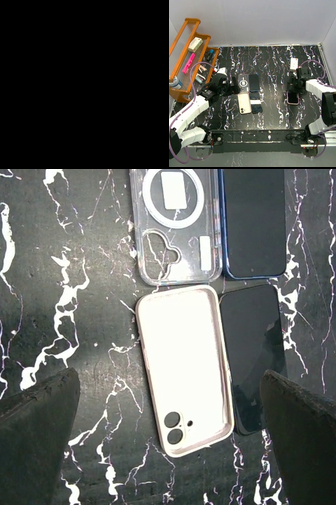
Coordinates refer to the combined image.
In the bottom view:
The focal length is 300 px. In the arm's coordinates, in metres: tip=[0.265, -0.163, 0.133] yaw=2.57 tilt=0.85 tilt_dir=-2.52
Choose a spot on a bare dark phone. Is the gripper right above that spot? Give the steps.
Bare dark phone: at (252, 352)
Spot straight below the gripper: (117, 347)
Offset right in the image ≈ 0.134 m
Offset up in the image ≈ -0.012 m
Image right, in the arm's axes = (cos(yaw), sin(yaw)) = (cos(2.57), sin(2.57)) = (-0.841, 0.541)
Image up, in the arm's axes = (-sin(yaw), cos(yaw)) = (-0.541, -0.841)
Move = offset right * image right + offset up * image up = 0.134 * (-0.841, 0.541) + (-0.012) * (-0.541, -0.841) = (-0.106, 0.083) m
Goal = tip + move = (0.265, -0.163) + (-0.106, 0.083) = (0.159, -0.080) m
Length of the move = sqrt((-0.106)^2 + 0.083^2) = 0.135 m
Lined up (within 0.02 m)? 0.135 >= 0.02, so no
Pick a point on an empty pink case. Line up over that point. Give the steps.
Empty pink case: at (183, 368)
Spot straight below the gripper: (117, 347)
Offset right in the image ≈ 0.060 m
Offset up in the image ≈ -0.023 m
Image right, in the arm's axes = (cos(yaw), sin(yaw)) = (cos(2.57), sin(2.57)) = (-0.841, 0.541)
Image up, in the arm's axes = (-sin(yaw), cos(yaw)) = (-0.541, -0.841)
Move = offset right * image right + offset up * image up = 0.060 * (-0.841, 0.541) + (-0.023) * (-0.541, -0.841) = (-0.038, 0.052) m
Goal = tip + move = (0.265, -0.163) + (-0.038, 0.052) = (0.227, -0.111) m
Length of the move = sqrt((-0.038)^2 + 0.052^2) = 0.064 m
Lined up to begin with (within 0.02 m)? 0.064 >= 0.02, so no
